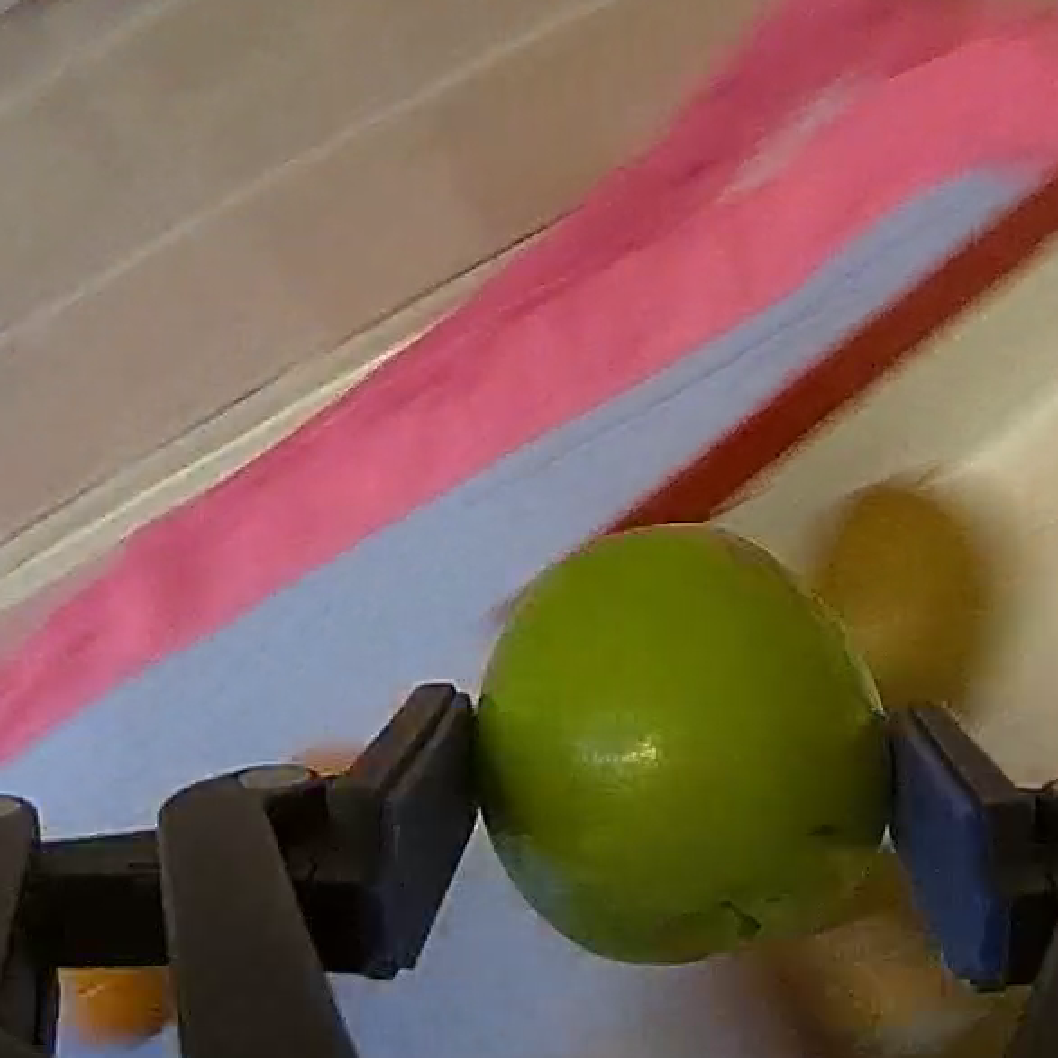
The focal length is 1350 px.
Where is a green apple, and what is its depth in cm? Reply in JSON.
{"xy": [685, 770], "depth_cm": 12.0}
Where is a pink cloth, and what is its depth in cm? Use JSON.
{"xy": [885, 78], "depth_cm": 48.0}
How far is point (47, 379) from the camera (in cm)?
46.4
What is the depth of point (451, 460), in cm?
47.2
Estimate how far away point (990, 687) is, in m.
0.34
